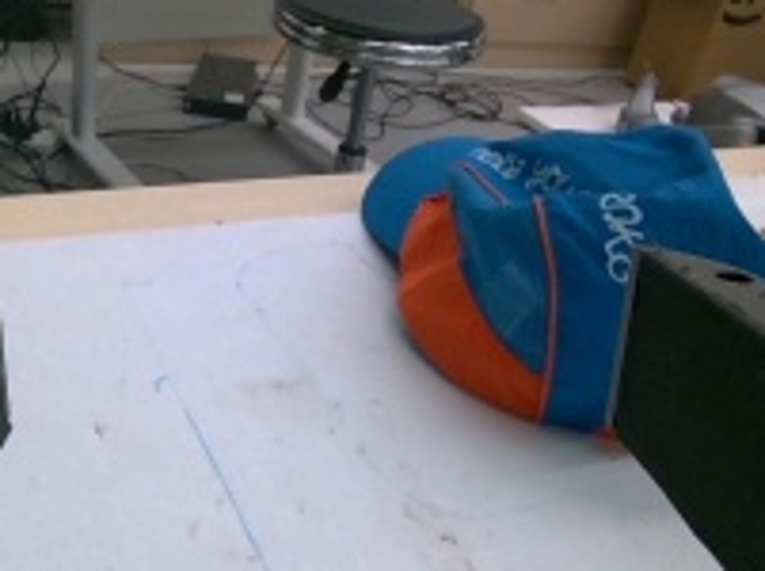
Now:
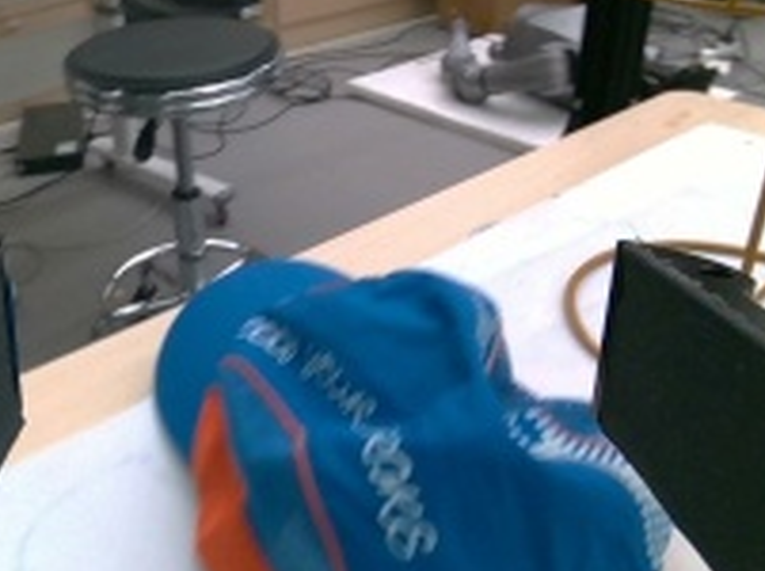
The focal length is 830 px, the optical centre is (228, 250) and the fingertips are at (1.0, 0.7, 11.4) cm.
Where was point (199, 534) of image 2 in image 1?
[398, 294]
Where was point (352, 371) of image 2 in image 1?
[579, 176]
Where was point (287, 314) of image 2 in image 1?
[517, 143]
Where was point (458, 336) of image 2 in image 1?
[694, 153]
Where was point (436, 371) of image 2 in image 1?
[664, 178]
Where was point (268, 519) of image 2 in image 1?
[485, 262]
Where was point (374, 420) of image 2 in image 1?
[605, 192]
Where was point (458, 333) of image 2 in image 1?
[693, 150]
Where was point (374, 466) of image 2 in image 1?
[608, 211]
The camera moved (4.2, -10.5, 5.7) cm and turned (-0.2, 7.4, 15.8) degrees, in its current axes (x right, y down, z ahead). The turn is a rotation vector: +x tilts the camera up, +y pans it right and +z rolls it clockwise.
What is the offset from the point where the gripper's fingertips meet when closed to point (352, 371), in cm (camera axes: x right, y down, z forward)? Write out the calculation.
Match in image 1: (579, 176)
Lens distortion: small
Without the rotation = (579, 176) rotated by (0.2, -7.4, -15.8) degrees = (428, 102)
Parallax in y = 102 - 371 = -269 px
Pixels from centre = 102 - 250 = -148 px
Depth = (focal length * move down - pixels from centre * move ahead) / parallax = (830 * (-10.5) - (-148) * 5.7) / (-269) = (-8715 - (-843.6)) / (-269) = -7871.4 / (-269) = 29.3 cm
Right of the camera = (x - centre x) * depth / focal length = (352 - 228) * 29.3 / 830 = 4.4 cm
Down from the camera = (y - centre y) * depth / focal length = (371 - 250) * 29.3 / 830 = 4.3 cm
Offset = (right, down, depth) - fingertips = (4.4, 4.3, 29.3) - (1.0, 0.7, 11.4) = (3.4, 3.6, 17.9) cm
Is that point where the fingertips would close? no
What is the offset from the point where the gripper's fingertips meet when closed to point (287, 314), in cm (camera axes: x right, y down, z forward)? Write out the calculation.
Match in image 1: (517, 143)
Lens distortion: small
Without the rotation = (517, 143) rotated by (0.2, -7.4, -15.8) degrees = (364, 86)
Parallax in y = 86 - 314 = -228 px
Pixels from centre = 86 - 250 = -164 px
Depth = (focal length * move down - pixels from centre * move ahead) / parallax = (830 * (-10.5) - (-164) * 5.7) / (-228) = (-8715 - (-934.8)) / (-228) = -7780.2 / (-228) = 34.1 cm
Right of the camera = (x - centre x) * depth / focal length = (287 - 228) * 34.1 / 830 = 2.4 cm
Down from the camera = (y - centre y) * depth / focal length = (314 - 250) * 34.1 / 830 = 2.6 cm
Offset = (right, down, depth) - fingertips = (2.4, 2.6, 34.1) - (1.0, 0.7, 11.4) = (1.4, 1.9, 22.7) cm
Is that point where the fingertips would close? no
